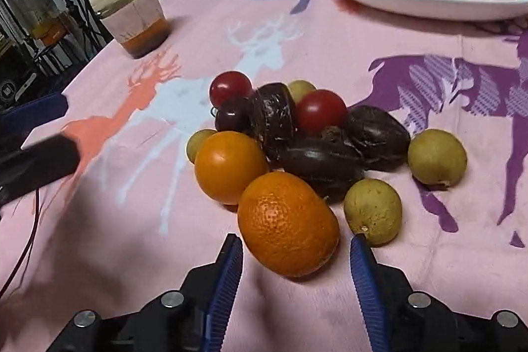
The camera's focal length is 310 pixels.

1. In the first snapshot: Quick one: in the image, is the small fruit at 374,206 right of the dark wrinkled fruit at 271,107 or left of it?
Right.
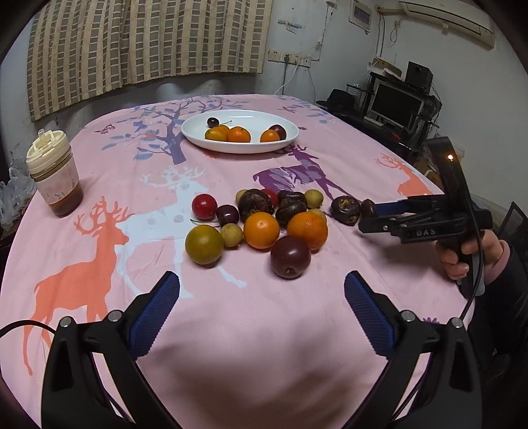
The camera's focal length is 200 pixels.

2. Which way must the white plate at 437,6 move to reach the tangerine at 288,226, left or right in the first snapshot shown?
Left.
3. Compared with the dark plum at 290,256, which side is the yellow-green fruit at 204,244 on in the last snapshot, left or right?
Left.
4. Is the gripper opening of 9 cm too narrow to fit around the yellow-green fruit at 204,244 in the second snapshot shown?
No.
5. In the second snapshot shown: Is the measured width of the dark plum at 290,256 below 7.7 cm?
Yes.
